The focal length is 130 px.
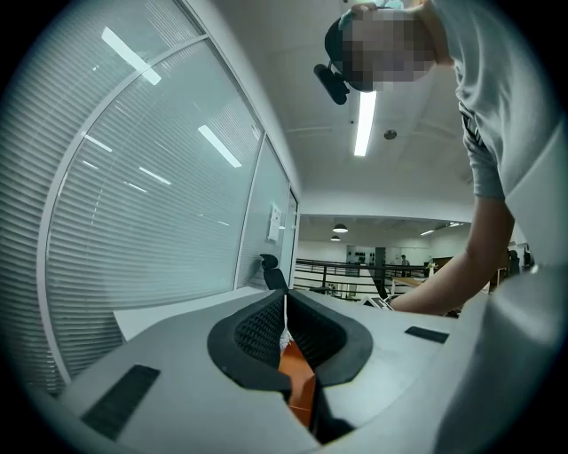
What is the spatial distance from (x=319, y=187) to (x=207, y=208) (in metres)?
3.502

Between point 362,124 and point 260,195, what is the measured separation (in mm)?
1838

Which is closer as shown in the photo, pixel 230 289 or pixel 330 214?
pixel 230 289

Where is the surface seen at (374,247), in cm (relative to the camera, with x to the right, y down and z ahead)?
(472.3, 113.8, 618.3)

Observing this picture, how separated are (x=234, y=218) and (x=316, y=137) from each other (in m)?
2.950

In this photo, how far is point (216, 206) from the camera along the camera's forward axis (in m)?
0.842

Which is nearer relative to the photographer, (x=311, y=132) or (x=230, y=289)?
(x=230, y=289)

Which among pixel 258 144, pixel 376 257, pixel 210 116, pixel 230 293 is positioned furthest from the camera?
pixel 376 257

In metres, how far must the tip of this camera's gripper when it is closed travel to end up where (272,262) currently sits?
1.455

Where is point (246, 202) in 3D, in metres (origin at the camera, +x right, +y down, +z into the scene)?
(-0.345, -0.213, 1.176)

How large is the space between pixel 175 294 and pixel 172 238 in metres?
0.299

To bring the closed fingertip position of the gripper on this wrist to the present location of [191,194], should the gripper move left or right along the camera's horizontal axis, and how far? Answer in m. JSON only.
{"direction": "left", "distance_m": 0.529}

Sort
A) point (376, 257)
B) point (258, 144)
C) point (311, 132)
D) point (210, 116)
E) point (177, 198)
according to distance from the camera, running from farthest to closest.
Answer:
point (376, 257) > point (311, 132) > point (258, 144) > point (210, 116) > point (177, 198)

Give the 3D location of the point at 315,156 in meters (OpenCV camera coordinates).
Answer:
(0.861, -1.941, 3.428)

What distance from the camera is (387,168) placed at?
3.346 metres

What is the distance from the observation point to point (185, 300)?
593mm

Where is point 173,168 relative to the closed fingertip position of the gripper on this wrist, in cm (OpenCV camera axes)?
(-56.2, -34.0, 41.6)

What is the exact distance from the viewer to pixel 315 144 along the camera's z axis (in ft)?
9.861

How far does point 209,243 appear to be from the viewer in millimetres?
797

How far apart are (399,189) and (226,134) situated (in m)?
4.405

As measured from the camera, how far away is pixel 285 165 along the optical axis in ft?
7.341

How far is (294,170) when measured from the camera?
2843 millimetres

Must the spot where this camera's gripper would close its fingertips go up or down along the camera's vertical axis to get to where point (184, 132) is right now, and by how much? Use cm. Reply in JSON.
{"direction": "up", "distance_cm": 56.0}

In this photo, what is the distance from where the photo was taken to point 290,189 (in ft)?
8.993

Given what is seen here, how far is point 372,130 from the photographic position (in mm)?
2351

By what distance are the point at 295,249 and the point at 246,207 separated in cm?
241.0

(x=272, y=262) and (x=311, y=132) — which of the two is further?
(x=311, y=132)
